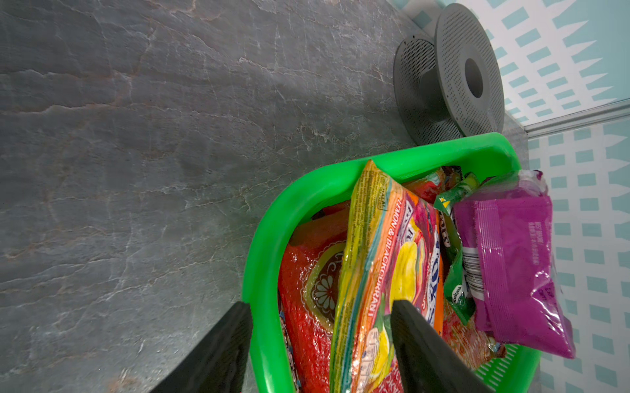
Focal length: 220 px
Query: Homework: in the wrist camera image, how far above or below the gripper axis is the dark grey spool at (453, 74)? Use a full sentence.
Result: The up/down offset of the dark grey spool at (453, 74) from the tool axis, in the end effector's frame, is 8.6 centimeters up.
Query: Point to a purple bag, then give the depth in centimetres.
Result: (511, 255), 19.2 centimeters
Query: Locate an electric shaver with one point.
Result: I can't see the electric shaver here.
